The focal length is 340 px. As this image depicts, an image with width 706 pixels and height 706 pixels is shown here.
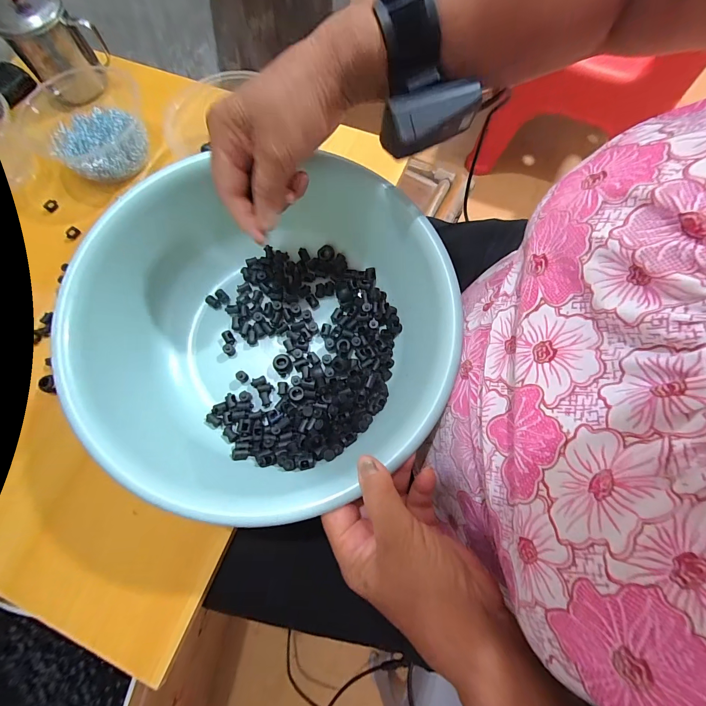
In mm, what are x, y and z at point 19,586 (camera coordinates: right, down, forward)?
(-290, 203, 299)

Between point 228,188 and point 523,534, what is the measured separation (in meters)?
0.28

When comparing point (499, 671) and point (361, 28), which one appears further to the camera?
point (361, 28)

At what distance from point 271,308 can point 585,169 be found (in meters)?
0.27

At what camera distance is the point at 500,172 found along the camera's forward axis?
1.06m

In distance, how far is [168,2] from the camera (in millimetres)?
679

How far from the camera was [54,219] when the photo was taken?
1.342 feet

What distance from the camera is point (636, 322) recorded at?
0.14m

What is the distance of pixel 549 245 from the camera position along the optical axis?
0.19 metres

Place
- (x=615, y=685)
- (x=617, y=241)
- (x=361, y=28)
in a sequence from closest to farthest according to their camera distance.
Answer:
(x=615, y=685)
(x=617, y=241)
(x=361, y=28)

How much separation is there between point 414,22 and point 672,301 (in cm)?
21.9

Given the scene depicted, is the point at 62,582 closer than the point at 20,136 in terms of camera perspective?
Yes

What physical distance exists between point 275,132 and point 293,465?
0.807 feet

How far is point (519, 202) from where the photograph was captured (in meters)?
1.04

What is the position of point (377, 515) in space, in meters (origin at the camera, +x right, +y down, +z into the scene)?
(0.015, 0.097, 0.205)

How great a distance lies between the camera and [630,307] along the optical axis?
5.84 inches

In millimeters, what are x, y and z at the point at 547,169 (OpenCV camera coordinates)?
(614, -579, 1083)

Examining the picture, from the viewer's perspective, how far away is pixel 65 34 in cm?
41.0

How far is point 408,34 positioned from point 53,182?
0.45 m

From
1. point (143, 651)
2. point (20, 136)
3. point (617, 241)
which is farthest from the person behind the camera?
point (20, 136)

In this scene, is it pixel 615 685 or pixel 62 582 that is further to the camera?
pixel 62 582

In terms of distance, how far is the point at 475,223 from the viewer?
0.41m

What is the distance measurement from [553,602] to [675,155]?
0.20 meters
